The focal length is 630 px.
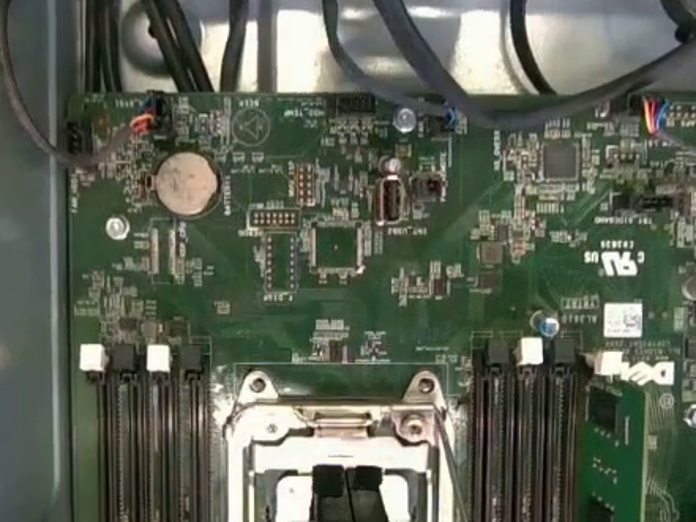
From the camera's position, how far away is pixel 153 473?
0.677ft

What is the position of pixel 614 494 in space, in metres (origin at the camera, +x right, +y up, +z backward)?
(0.080, -0.070, -0.193)

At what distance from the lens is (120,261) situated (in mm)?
203

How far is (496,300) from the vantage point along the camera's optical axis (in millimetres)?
212

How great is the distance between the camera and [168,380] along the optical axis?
0.20m

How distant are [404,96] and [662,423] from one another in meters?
0.14

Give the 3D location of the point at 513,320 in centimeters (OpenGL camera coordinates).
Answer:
(5.5, -2.0, -21.2)

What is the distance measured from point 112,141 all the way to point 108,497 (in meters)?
0.12

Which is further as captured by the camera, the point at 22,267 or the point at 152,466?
the point at 152,466

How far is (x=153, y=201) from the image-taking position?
0.660 feet

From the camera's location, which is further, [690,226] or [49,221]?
[690,226]

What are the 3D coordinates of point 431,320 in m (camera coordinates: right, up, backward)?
(0.028, -0.020, -0.210)

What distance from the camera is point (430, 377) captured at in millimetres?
210

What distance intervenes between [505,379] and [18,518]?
154 millimetres

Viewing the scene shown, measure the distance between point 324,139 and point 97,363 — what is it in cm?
10.0

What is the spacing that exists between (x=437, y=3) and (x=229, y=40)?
0.242 ft

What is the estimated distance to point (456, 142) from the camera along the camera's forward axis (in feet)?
0.68

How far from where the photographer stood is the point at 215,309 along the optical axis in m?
0.20

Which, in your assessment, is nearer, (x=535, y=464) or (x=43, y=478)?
(x=43, y=478)

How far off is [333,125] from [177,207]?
57mm

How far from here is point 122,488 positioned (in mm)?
206
